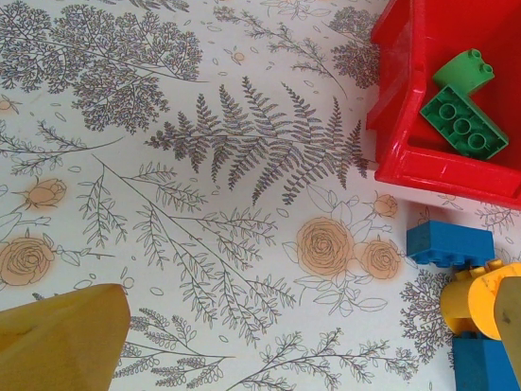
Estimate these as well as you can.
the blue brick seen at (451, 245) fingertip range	0.172 m.
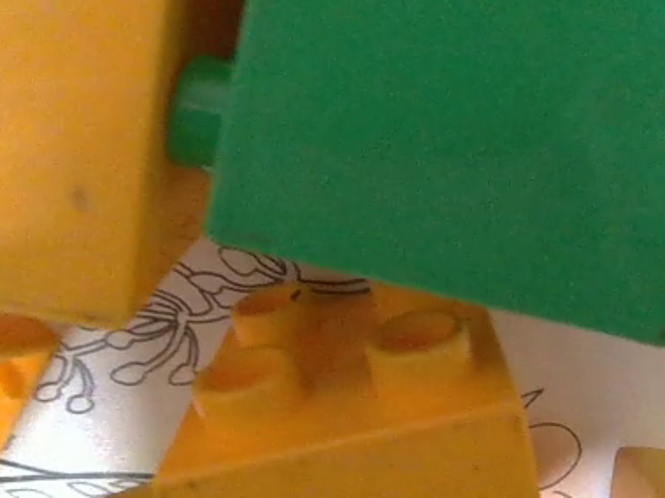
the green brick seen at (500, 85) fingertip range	0.064 m.
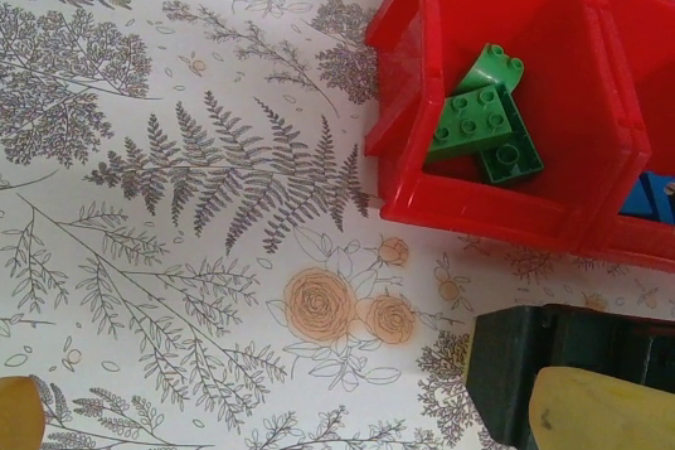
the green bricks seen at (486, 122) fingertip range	0.247 m.
